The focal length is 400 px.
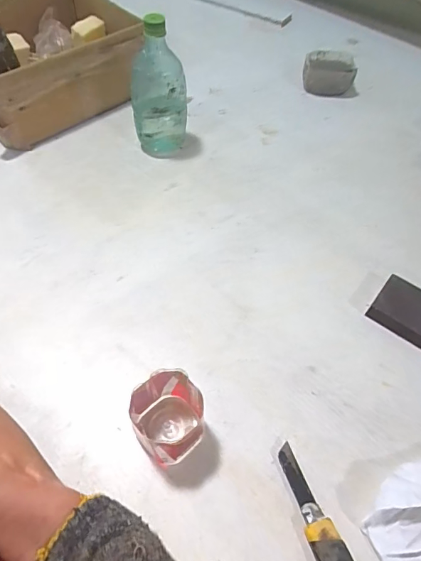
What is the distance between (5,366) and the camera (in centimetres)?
48.8

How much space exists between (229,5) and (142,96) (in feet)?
1.919

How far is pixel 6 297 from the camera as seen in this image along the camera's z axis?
1.765ft

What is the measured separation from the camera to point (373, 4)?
1.050 meters

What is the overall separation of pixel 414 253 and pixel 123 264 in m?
0.435

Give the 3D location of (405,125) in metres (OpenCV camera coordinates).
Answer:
(0.388, -0.309, 0.800)

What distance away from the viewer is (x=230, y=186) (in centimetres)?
67.0

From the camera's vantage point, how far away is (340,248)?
60.8 cm

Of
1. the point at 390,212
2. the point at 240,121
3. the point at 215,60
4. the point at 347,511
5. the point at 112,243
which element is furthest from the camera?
the point at 215,60

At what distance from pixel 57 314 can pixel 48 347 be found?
0.046 m

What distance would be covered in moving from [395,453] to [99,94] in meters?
0.728

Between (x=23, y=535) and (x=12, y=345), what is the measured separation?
29.6 centimetres

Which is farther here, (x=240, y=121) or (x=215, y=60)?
(x=215, y=60)

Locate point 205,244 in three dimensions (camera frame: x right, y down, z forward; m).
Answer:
(-0.007, -0.053, 0.599)

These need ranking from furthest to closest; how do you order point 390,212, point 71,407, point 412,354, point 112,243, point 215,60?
1. point 215,60
2. point 390,212
3. point 112,243
4. point 412,354
5. point 71,407

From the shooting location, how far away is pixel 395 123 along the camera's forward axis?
0.804 meters

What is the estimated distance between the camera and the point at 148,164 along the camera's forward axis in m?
0.691

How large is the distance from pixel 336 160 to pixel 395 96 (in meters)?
0.282

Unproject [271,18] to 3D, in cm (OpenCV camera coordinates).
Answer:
(15.9, -68.4, 105.1)

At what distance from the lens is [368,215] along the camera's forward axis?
649 mm

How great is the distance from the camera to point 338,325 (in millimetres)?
534

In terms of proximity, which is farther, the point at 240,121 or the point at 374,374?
the point at 240,121

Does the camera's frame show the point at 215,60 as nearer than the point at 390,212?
No
